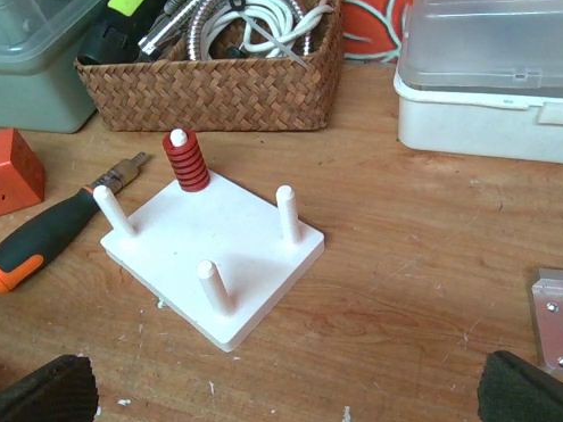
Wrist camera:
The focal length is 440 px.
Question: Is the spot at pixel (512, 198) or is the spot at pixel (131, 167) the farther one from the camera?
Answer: spot at pixel (131, 167)

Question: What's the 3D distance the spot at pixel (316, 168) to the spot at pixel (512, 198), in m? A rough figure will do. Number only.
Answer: 0.18

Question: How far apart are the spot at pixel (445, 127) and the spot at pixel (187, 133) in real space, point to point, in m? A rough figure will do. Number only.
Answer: 0.23

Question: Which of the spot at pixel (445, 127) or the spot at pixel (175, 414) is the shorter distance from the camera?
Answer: spot at pixel (175, 414)

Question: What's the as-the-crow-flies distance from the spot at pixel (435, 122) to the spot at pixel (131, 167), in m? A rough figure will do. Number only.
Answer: 0.29

